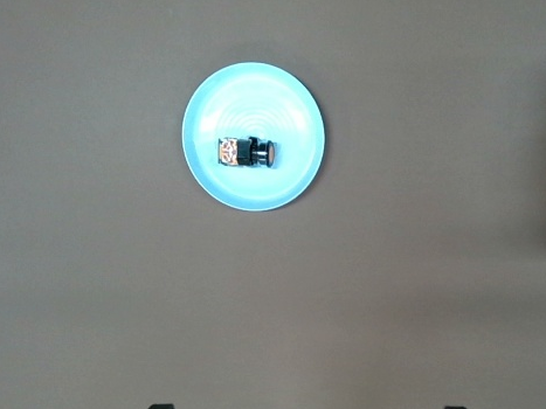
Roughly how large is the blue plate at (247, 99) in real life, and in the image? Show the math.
Actual span ≈ 18.3 cm
Edge pixels: (253, 63), (253, 209)
Apparent span = 209 - 63 = 146 px
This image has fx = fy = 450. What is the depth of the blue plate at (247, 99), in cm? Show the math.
Distance = focal length × actual span / apparent span = 450 × 18.3 / 146 = 56.4 cm
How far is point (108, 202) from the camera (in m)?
0.628
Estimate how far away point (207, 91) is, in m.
0.575
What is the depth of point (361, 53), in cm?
56.8
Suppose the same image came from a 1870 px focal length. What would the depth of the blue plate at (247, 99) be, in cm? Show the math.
Distance = focal length × actual span / apparent span = 1870 × 18.3 / 146 = 234.4 cm
